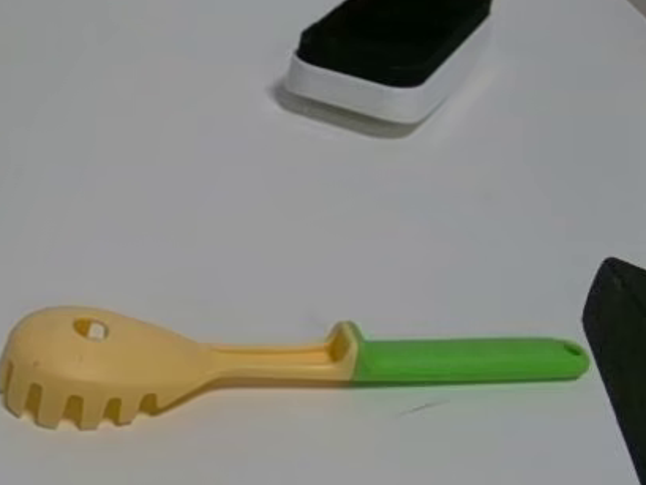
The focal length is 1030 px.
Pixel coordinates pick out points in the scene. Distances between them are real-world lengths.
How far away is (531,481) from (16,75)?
0.937 feet

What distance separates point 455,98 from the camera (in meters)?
0.510

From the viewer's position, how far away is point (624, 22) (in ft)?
2.092

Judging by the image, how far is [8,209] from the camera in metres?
0.358

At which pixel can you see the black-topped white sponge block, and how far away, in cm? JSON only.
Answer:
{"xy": [395, 43], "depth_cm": 46.8}

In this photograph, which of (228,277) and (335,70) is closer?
(228,277)

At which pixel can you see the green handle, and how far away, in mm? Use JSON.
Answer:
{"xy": [468, 362], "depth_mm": 324}

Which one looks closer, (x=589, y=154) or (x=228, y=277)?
(x=228, y=277)

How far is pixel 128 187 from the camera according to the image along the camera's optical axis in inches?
15.22

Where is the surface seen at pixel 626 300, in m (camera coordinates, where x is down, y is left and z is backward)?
(0.007, -0.033, -0.126)

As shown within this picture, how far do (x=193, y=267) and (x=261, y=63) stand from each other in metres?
0.182

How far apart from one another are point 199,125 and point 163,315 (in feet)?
0.449

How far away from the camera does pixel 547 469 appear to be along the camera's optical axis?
0.301 meters

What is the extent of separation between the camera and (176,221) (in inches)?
14.69

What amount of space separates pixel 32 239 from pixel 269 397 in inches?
4.16

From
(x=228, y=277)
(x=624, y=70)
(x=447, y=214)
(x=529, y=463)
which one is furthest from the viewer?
(x=624, y=70)

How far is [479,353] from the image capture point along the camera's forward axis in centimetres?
32.8

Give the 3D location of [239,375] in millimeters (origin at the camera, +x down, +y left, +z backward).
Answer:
(38, 25, -297)

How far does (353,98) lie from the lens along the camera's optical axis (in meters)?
0.452
